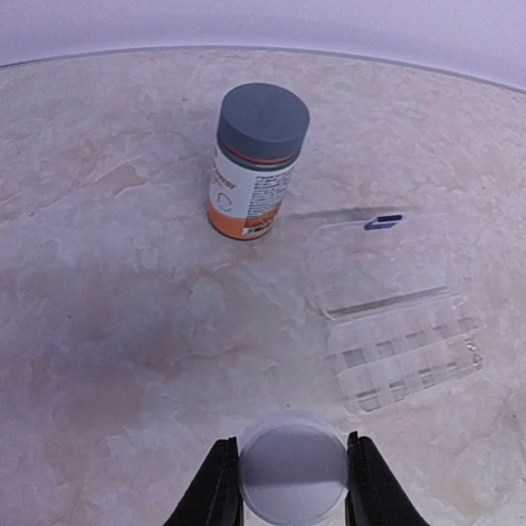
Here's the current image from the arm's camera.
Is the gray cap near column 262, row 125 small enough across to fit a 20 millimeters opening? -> no
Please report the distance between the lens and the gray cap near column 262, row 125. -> 199 millimeters
